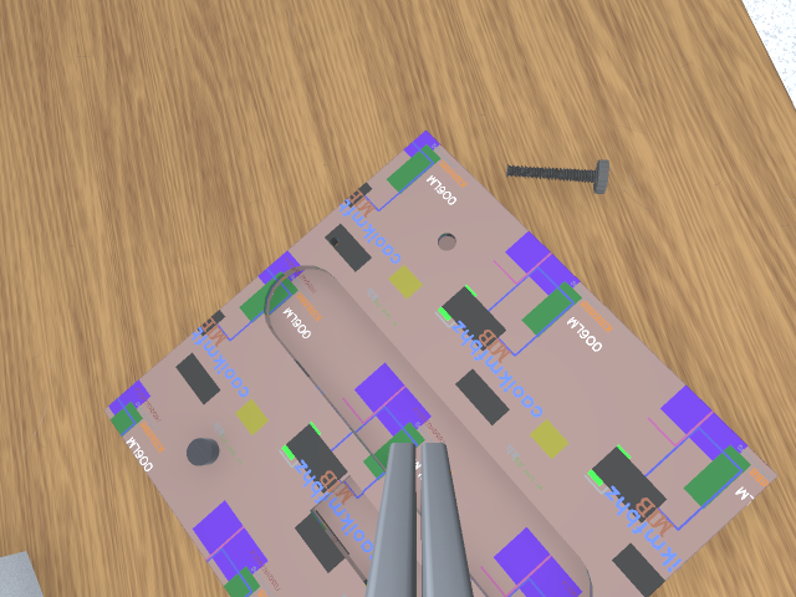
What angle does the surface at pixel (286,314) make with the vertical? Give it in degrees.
90 deg

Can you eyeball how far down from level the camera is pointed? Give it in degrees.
75 deg

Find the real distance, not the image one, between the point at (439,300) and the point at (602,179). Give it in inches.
3.3 inches

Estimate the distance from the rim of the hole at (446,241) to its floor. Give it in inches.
0.2 inches

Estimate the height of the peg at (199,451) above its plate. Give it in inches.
0.3 inches

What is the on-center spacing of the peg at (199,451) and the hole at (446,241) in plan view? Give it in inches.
5.4 inches

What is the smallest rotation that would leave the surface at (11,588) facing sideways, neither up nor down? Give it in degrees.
0 deg

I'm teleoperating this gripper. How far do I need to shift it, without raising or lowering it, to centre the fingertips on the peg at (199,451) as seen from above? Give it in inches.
4.2 inches

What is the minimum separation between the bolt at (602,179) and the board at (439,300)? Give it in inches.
0.4 inches

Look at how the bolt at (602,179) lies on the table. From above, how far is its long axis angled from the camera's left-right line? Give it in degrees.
8 deg

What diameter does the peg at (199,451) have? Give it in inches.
0.4 inches

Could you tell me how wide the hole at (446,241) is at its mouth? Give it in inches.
0.3 inches

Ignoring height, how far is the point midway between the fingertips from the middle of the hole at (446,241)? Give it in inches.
3.5 inches

